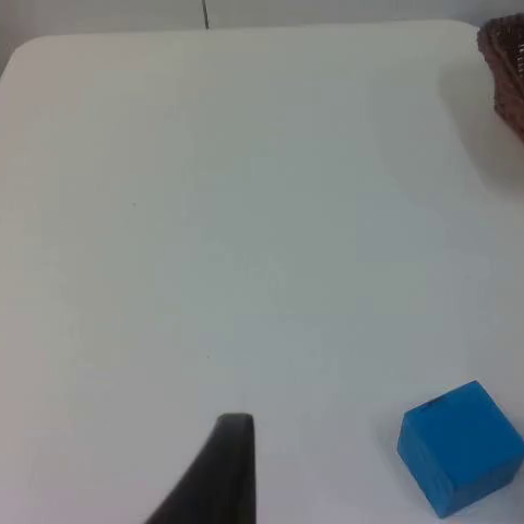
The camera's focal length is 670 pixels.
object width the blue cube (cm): 6.7
